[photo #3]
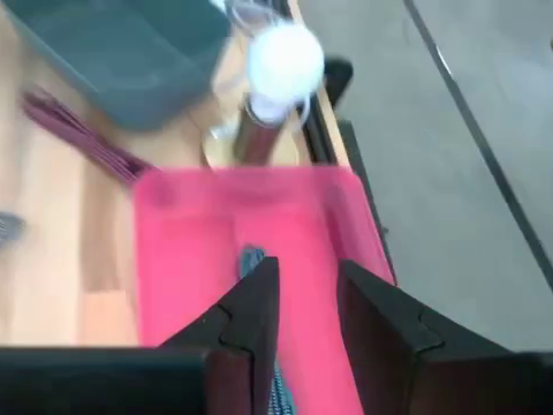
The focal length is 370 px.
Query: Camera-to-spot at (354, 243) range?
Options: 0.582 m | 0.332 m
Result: 0.332 m
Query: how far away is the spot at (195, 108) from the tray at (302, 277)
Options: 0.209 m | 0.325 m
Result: 0.209 m
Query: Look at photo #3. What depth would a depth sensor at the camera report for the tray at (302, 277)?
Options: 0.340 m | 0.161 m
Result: 0.340 m
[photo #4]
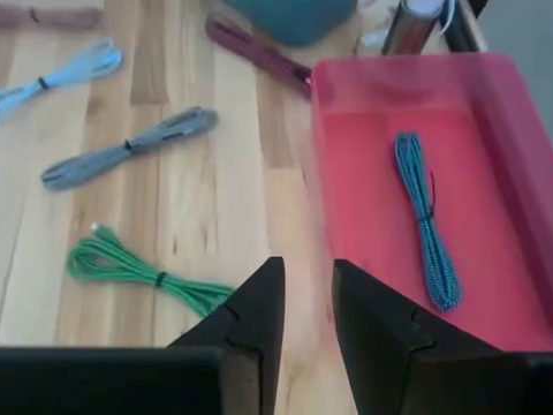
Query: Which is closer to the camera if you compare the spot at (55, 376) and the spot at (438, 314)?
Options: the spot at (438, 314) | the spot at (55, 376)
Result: the spot at (55, 376)
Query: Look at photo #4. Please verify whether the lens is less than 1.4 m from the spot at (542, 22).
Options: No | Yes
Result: No
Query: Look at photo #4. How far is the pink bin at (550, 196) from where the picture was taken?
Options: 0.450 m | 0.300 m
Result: 0.300 m
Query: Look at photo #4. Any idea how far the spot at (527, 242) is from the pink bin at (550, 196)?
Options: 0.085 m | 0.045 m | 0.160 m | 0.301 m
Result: 0.045 m
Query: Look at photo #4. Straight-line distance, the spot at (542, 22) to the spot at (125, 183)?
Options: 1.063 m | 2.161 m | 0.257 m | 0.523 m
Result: 2.161 m
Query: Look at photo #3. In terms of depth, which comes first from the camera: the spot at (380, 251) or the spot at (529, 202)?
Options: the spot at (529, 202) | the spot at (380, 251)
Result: the spot at (380, 251)
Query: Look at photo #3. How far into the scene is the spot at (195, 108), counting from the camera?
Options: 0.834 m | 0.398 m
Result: 0.398 m
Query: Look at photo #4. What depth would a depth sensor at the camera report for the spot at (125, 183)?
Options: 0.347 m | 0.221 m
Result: 0.347 m
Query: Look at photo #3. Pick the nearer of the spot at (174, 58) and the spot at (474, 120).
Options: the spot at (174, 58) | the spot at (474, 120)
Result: the spot at (174, 58)
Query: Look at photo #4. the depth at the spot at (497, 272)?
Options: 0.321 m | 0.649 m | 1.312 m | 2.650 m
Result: 0.321 m
